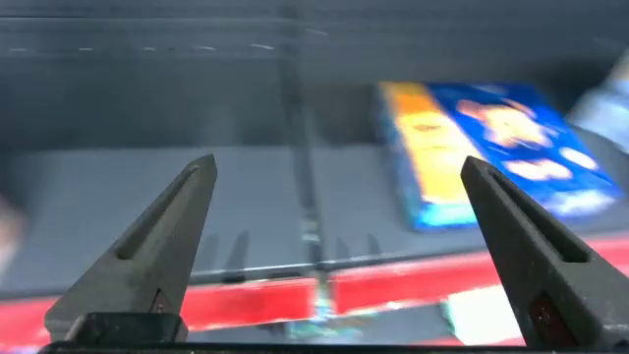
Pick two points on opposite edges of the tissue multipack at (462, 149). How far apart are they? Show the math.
Actual span ≈ 16.2 cm
Endpoints: (391, 156), (578, 140)
Apparent span = sqrt((578 - 391)^2 + (156 - 140)^2) = 188 px
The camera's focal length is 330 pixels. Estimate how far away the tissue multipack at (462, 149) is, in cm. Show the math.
Depth = focal length * actual span / apparent span = 330 * 16.2 / 188 = 28.4 cm
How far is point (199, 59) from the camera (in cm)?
41.3
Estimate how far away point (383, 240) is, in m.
0.273
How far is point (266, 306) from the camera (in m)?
0.250
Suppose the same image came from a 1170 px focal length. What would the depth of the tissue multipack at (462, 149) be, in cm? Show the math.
Depth = focal length * actual span / apparent span = 1170 * 16.2 / 188 = 100.8 cm
